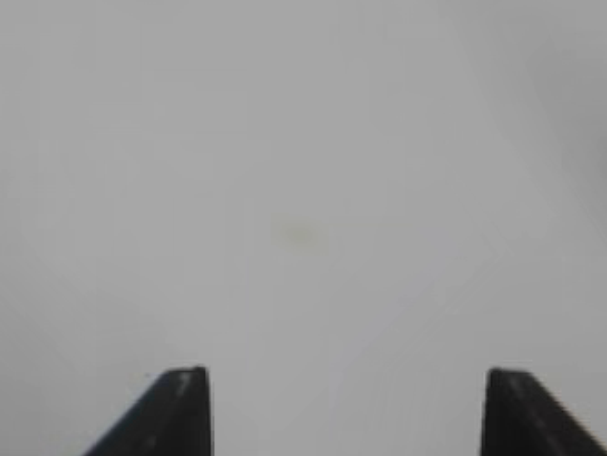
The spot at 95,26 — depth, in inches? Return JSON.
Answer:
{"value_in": 20.4}
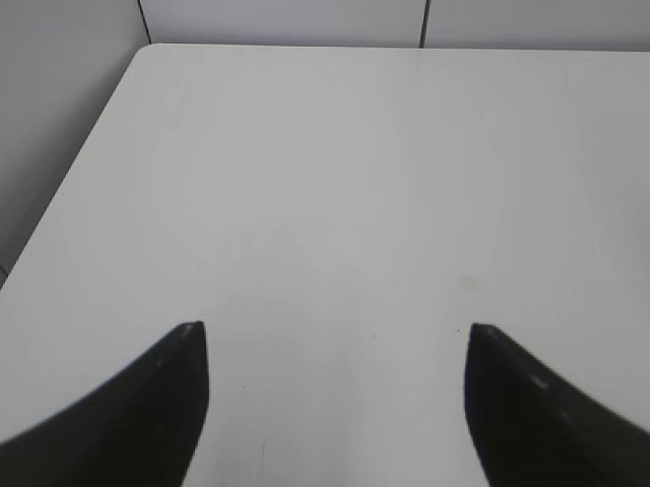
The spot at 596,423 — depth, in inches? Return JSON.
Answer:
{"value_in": 3.0}
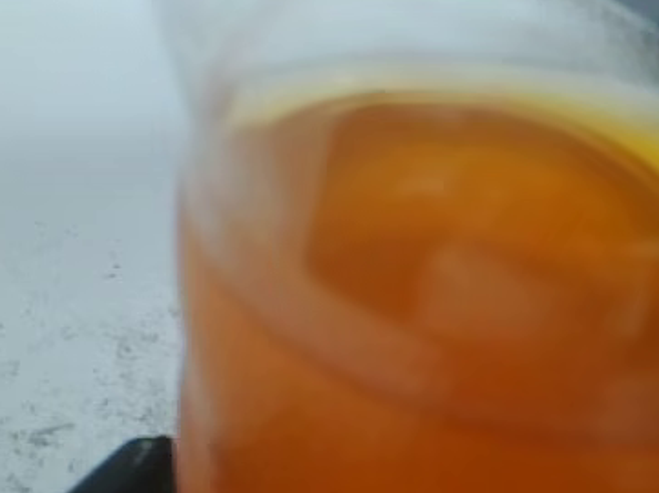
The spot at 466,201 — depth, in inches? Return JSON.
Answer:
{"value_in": 9.3}
